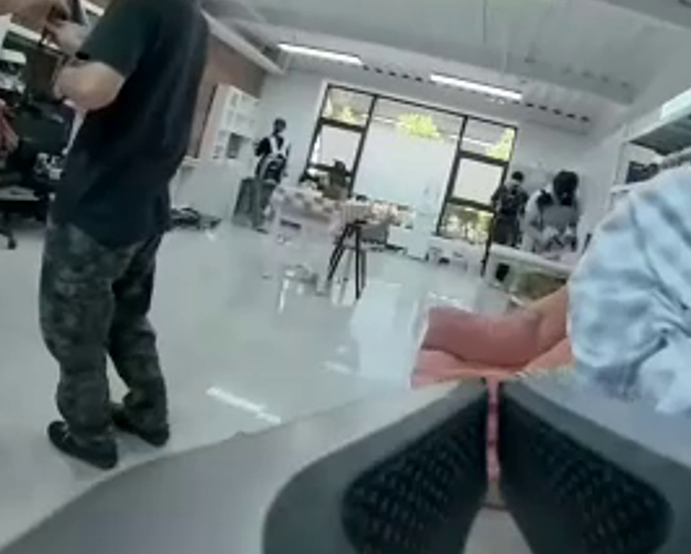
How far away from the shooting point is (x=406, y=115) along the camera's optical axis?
15.257 ft

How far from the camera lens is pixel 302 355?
235.8 centimetres

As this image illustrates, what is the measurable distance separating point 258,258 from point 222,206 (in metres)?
1.77

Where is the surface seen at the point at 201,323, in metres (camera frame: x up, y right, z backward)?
(-0.292, -0.866, -2.484)

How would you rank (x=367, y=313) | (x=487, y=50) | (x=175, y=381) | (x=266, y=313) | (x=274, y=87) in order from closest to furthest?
(x=175, y=381) < (x=266, y=313) < (x=367, y=313) < (x=487, y=50) < (x=274, y=87)

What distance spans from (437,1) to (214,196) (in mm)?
3890

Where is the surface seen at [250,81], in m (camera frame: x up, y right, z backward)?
(2.863, -1.592, -5.689)

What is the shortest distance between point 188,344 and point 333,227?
59.96 inches

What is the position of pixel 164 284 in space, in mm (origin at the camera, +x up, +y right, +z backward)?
(-88, -1315, -2968)

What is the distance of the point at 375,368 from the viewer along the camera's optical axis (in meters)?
2.34

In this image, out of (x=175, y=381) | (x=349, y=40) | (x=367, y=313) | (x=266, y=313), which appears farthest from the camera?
(x=349, y=40)

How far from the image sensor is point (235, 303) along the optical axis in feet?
9.69

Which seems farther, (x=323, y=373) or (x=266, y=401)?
(x=323, y=373)

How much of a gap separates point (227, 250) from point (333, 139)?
1.97 m

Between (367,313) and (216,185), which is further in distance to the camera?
(216,185)

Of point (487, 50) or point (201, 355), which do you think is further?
point (487, 50)

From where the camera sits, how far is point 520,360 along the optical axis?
1.35 metres

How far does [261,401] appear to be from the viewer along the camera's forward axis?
182.3cm

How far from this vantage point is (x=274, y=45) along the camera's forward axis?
5055mm

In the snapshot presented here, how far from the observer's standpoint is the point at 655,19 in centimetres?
174.7

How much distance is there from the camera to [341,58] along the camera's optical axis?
4.65 meters

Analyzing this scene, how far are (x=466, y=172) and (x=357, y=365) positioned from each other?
3146 millimetres

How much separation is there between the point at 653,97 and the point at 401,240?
11.435 feet
